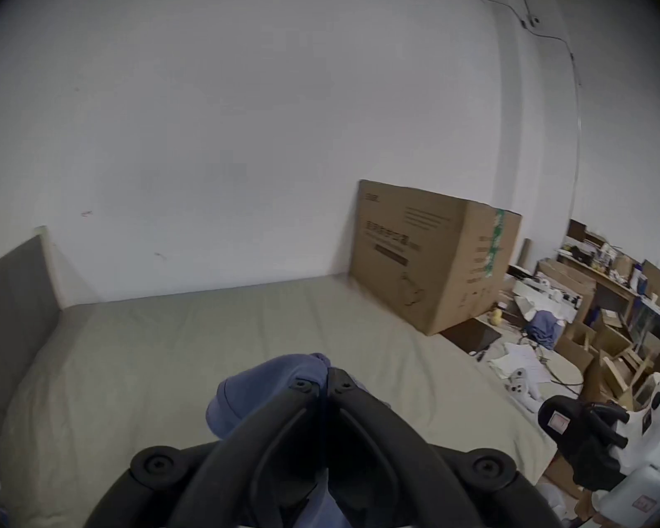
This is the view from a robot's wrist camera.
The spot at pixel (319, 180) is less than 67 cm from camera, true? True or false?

False.

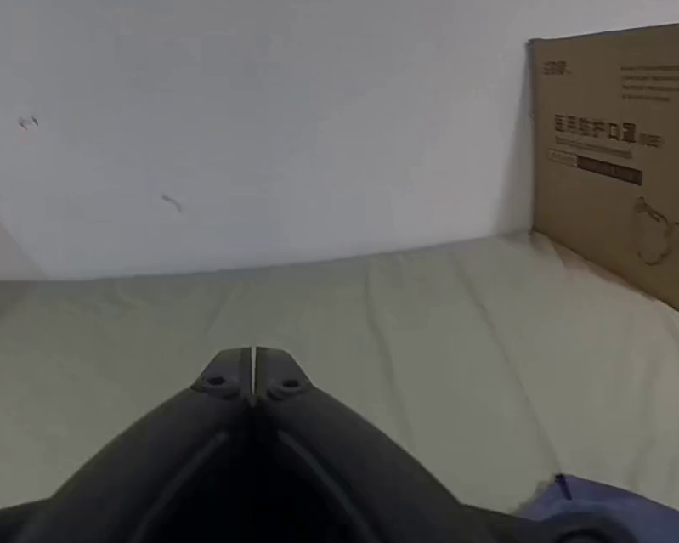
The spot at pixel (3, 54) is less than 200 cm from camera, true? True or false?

True.

